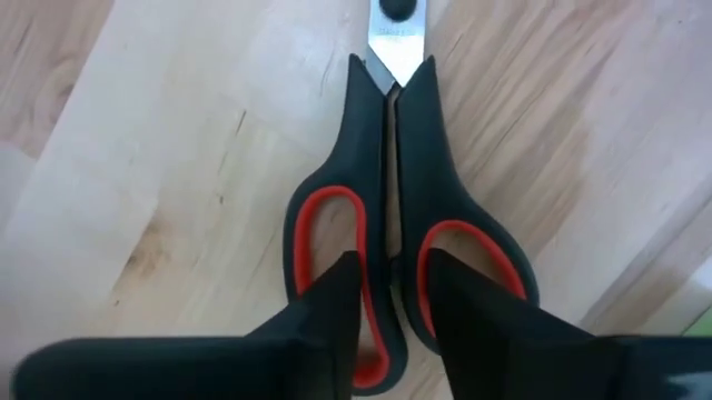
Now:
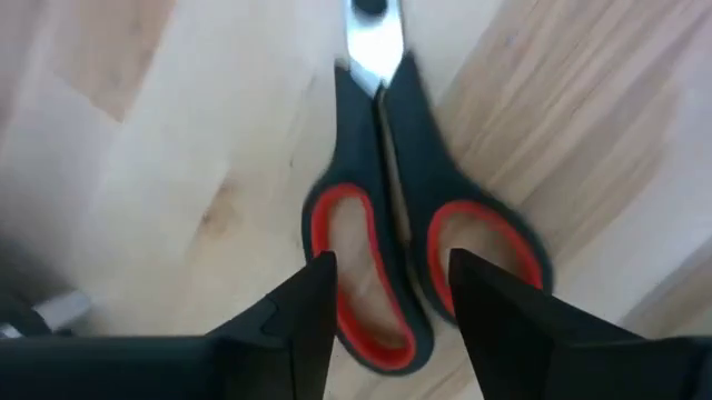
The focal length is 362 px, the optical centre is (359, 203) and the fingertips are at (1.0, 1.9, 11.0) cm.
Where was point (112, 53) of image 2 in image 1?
[27, 85]
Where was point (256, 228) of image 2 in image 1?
[185, 269]
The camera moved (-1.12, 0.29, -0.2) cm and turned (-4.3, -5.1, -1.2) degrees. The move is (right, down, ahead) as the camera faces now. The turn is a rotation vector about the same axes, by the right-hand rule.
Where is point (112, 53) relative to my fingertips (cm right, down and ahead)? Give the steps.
Same point in image 1: (27, 85)
Lens distortion: small
Corrected for the turn = (27, 85) rotated by (4.3, 5.1, 1.2) degrees = (77, 58)
Shift in x = 77 - 112 = -35 px
Pixels from centre = 77 - 359 = -282 px
Depth = (focal length · move right - pixels from centre · move ahead) / shift = (362 · (-1.12) - (-282) · (-0.2)) / (-35) = (-405.44 - 56.4) / (-35) = -461.84 / (-35) = 13.2 cm
Right of the camera ≈ -9.1 cm
Down from the camera ≈ -5.6 cm
Offset = (right, down, depth) - fingertips = (-9.1, -5.6, 13.2) - (1.0, 1.9, 11.0) = (-10.1, -7.5, 2.2) cm
Between the fingers? no
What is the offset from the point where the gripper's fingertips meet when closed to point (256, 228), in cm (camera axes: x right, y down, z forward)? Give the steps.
Same point in image 1: (185, 269)
Lens distortion: small
Corrected for the turn = (185, 269) rotated by (4.3, 5.1, 1.2) degrees = (224, 236)
Shift in x = 224 - 256 = -32 px
Pixels from centre = 224 - 359 = -135 px
Depth = (focal length · move right - pixels from centre · move ahead) / shift = (362 · (-1.12) - (-135) · (-0.2)) / (-32) = (-405.44 - 27) / (-32) = -432.44 / (-32) = 13.5 cm
Right of the camera = (x - centre x) · depth / focal length = (256 - 359) · 13.5 / 362 = -3.8 cm
Down from the camera = (y - centre y) · depth / focal length = (228 - 203) · 13.5 / 362 = 0.9 cm
Offset = (right, down, depth) - fingertips = (-3.8, 0.9, 13.5) - (1.0, 1.9, 11.0) = (-4.8, -1.0, 2.5) cm
Between the fingers? no
